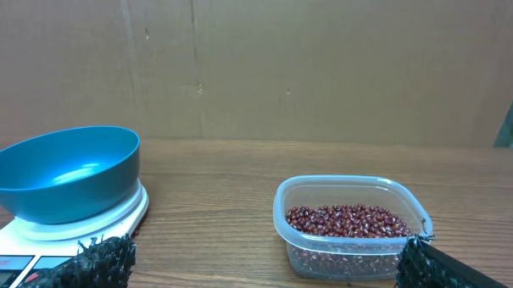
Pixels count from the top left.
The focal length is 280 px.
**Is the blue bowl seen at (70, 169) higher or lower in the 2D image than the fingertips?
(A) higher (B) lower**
A

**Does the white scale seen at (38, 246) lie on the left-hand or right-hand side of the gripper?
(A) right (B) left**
B

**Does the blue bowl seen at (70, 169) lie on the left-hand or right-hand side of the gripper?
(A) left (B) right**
A

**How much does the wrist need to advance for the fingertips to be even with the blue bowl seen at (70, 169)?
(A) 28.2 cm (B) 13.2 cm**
A

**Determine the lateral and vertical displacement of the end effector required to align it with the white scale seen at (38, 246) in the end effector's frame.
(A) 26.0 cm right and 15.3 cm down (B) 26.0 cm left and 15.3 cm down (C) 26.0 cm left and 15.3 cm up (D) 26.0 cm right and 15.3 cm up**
B

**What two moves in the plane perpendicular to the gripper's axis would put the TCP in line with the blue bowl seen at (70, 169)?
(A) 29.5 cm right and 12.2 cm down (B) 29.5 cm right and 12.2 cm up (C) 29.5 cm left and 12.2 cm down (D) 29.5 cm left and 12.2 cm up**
C

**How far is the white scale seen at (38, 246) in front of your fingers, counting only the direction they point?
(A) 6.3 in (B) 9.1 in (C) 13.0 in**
A

